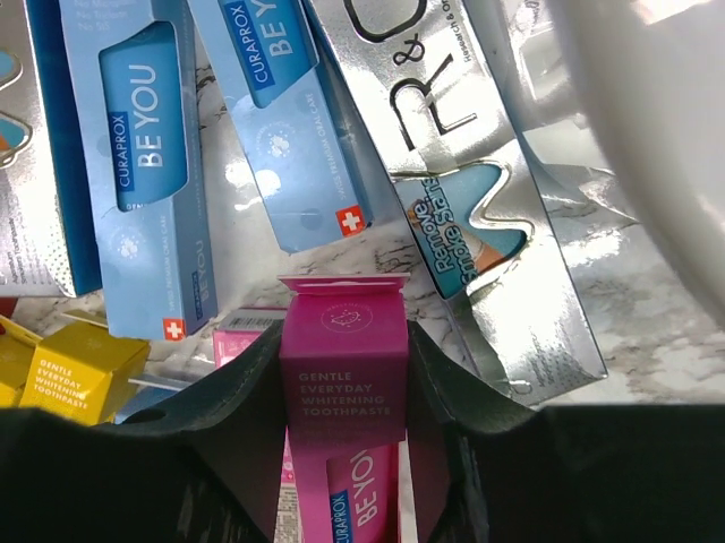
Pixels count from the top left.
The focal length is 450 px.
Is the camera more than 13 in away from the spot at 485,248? nope
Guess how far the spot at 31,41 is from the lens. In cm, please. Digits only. 16.1
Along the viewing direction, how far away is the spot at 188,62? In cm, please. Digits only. 18.7
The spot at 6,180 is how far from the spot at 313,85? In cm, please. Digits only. 12.7
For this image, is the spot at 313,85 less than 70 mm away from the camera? nope
